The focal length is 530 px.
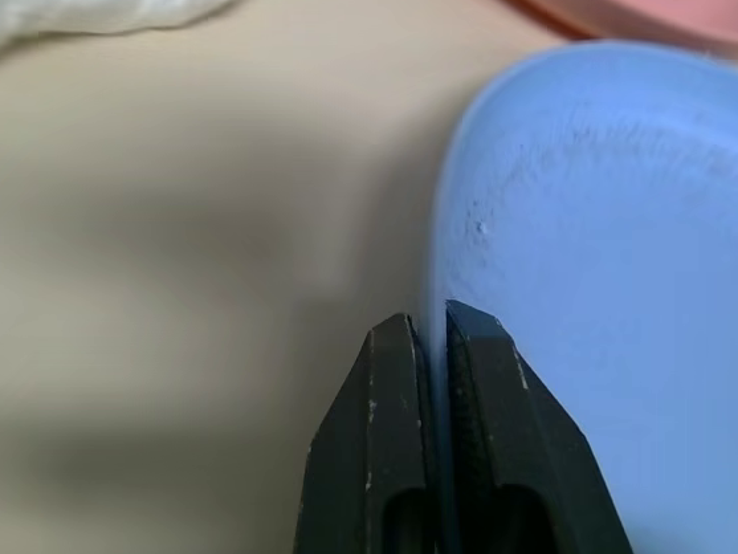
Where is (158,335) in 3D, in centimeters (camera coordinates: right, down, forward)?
(-4.3, 1.2, 10.6)

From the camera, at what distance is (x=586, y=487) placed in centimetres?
6.0

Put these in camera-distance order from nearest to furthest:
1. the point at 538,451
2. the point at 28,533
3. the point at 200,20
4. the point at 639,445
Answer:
the point at 538,451 < the point at 28,533 < the point at 639,445 < the point at 200,20

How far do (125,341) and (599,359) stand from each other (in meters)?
0.103

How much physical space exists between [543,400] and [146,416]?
0.073 metres

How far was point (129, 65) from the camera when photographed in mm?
133

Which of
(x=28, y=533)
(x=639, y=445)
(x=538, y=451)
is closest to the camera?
(x=538, y=451)

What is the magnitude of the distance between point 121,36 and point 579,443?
0.141m

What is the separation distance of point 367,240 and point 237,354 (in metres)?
0.041

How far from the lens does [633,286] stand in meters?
0.134

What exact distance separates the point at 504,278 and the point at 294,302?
0.159 feet

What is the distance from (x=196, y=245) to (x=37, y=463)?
52 millimetres

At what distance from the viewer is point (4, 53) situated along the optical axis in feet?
0.402

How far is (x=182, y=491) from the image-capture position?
3.65 inches

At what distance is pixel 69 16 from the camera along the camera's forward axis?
12.1 cm

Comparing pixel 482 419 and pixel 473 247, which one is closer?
pixel 482 419

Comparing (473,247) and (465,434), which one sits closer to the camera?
(465,434)

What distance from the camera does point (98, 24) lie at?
12.6cm

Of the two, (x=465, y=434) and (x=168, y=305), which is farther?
(x=168, y=305)

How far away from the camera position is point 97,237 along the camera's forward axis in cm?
11.3

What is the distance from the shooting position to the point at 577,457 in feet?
0.205

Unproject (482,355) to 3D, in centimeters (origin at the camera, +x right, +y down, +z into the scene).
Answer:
(1.6, 1.1, 7.3)

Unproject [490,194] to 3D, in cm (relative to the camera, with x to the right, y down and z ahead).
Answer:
(3.0, -2.1, 13.1)
